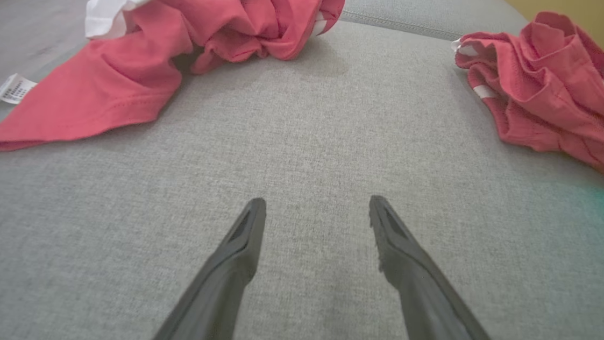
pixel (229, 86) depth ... 213 millimetres
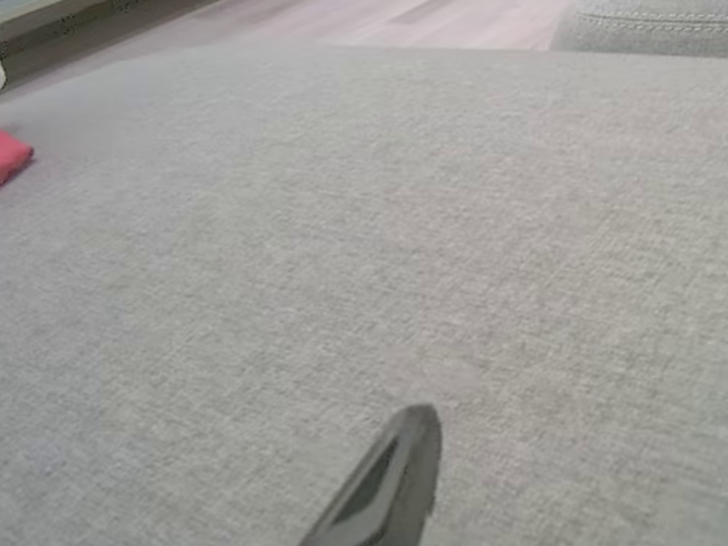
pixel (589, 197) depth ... 184 millimetres
